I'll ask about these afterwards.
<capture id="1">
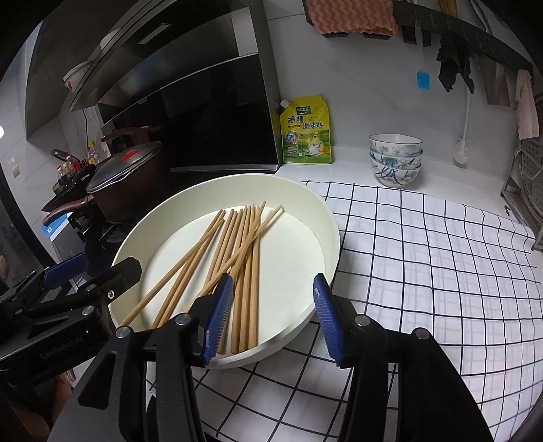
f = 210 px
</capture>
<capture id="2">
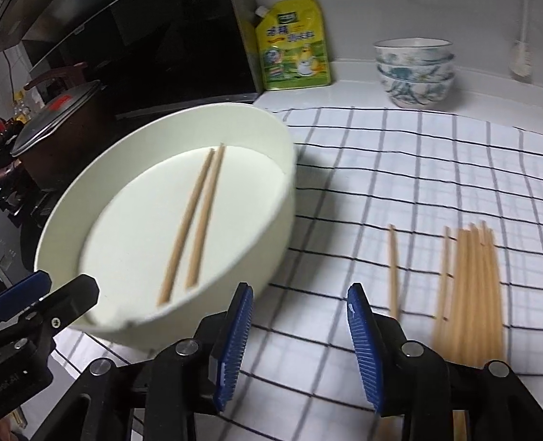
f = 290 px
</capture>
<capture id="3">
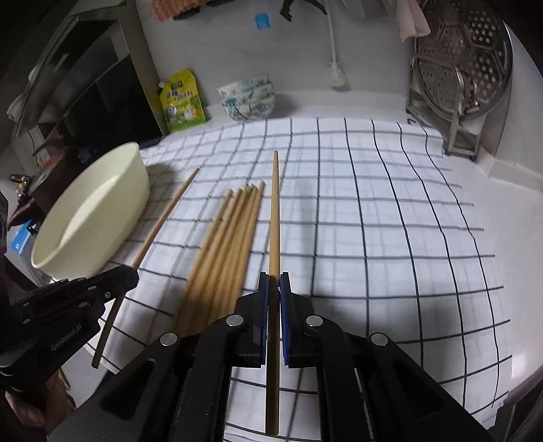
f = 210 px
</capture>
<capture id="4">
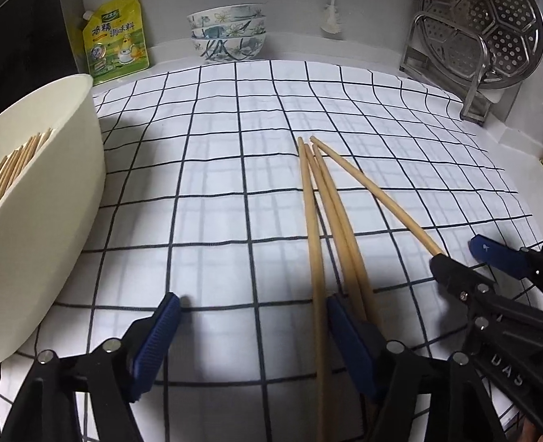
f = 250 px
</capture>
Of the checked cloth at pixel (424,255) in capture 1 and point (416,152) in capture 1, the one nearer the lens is the checked cloth at pixel (424,255) in capture 1.
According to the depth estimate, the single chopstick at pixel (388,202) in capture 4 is 169 millimeters from the camera.
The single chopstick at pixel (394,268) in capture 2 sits 226 millimeters from the camera.
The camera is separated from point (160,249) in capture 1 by 313 millimeters.
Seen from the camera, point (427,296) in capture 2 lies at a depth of 202 millimeters.
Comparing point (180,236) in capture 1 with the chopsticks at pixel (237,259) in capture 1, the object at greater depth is point (180,236) in capture 1.
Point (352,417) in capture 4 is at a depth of 86 millimeters.
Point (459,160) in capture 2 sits 291 millimeters from the camera.
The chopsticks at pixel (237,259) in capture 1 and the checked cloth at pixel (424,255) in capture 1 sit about 271 millimeters from each other.
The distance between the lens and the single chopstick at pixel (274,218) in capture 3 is 157 millimeters.
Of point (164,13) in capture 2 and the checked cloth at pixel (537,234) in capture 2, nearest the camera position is the checked cloth at pixel (537,234) in capture 2.
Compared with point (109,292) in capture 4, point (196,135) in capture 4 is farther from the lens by 93 millimeters.
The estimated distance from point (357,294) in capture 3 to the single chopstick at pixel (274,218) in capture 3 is 92 millimeters.
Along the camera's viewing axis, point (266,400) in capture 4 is 91 millimeters out.
